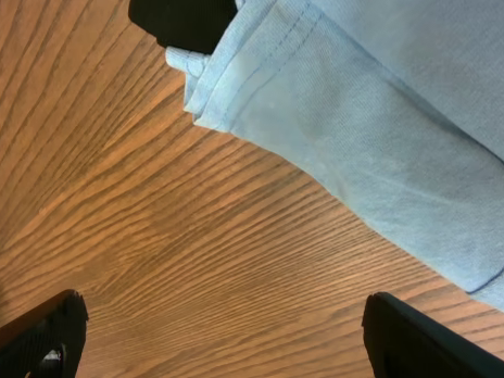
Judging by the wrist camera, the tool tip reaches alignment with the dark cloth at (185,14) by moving up.
